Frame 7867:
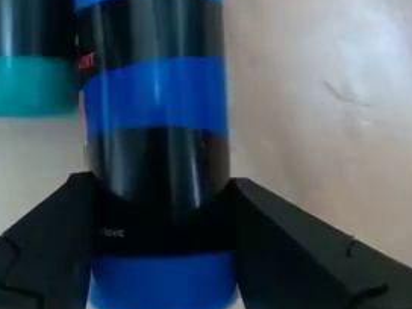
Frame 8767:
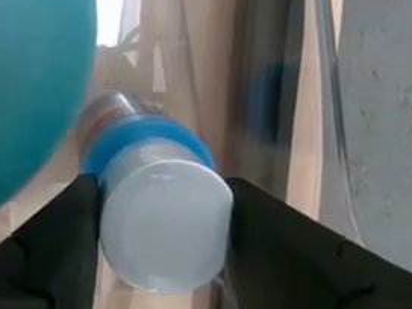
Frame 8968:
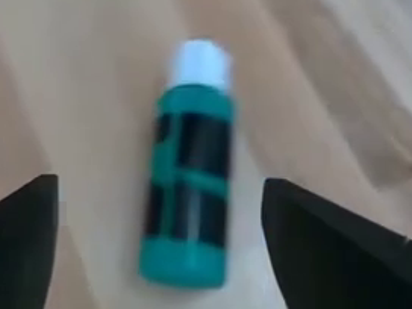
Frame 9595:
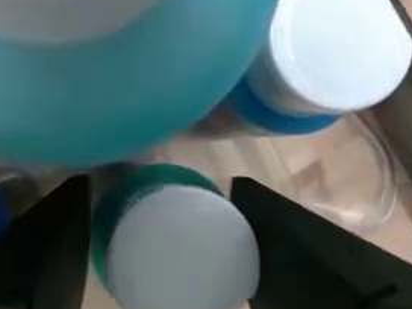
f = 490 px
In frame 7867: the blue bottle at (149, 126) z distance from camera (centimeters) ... 9.4
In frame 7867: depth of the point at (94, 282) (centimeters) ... 9.9
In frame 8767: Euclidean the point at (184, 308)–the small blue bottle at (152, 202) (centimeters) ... 13.7
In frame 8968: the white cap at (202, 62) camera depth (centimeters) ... 20.8
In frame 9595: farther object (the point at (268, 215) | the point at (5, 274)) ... point at (268, 215)
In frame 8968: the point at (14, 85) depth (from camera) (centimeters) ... 21.6
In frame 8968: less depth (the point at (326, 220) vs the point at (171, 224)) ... point at (326, 220)
